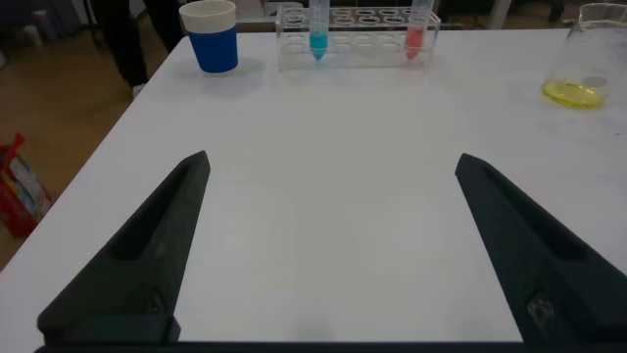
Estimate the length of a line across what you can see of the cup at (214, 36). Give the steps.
Physical size ≈ 6.4 cm
Edges: (189, 37), (235, 36)
Apparent size = √((235 - 189)² + (37 - 36)²) = 46 px
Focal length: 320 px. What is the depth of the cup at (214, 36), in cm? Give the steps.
Depth = focal length × physical size / apparent size = 320 × 6.4 / 46 = 44.5 cm
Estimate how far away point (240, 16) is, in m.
1.97
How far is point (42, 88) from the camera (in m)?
1.95
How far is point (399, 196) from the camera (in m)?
0.30
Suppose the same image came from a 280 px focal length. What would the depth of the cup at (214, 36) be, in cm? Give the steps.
Depth = focal length × physical size / apparent size = 280 × 6.4 / 46 = 39.0 cm
